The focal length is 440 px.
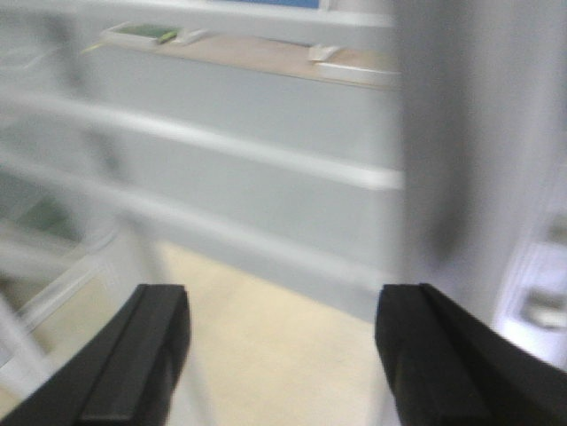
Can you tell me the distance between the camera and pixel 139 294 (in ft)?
0.35

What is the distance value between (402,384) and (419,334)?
1.1 cm

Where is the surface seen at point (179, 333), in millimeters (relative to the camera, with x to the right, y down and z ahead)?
(-25, 32, 105)

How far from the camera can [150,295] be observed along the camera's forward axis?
0.11 metres

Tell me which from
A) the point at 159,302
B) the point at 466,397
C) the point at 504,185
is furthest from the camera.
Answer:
the point at 504,185

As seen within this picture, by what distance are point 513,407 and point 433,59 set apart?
0.563 ft

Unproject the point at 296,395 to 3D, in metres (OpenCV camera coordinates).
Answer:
(0.031, 0.508, 1.138)

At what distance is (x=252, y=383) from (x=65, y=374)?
1.18 metres

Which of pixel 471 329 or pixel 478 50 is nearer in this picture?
pixel 471 329

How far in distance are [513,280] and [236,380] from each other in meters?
1.04

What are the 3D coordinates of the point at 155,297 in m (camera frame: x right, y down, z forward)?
(-0.031, 0.024, 0.106)

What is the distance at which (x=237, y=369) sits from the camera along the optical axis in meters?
1.19

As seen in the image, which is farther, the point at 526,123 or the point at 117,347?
the point at 526,123

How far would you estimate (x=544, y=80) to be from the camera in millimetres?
203

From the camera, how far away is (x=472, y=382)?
0.267ft

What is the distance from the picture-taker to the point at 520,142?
0.725ft

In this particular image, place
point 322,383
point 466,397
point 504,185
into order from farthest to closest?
1. point 322,383
2. point 504,185
3. point 466,397

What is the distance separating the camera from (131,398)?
0.08 meters

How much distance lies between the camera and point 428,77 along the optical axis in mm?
215

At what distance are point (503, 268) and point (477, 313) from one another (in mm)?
36

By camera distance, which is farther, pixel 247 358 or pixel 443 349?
pixel 247 358

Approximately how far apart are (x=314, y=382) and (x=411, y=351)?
45.70 inches

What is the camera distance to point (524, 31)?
0.19 meters
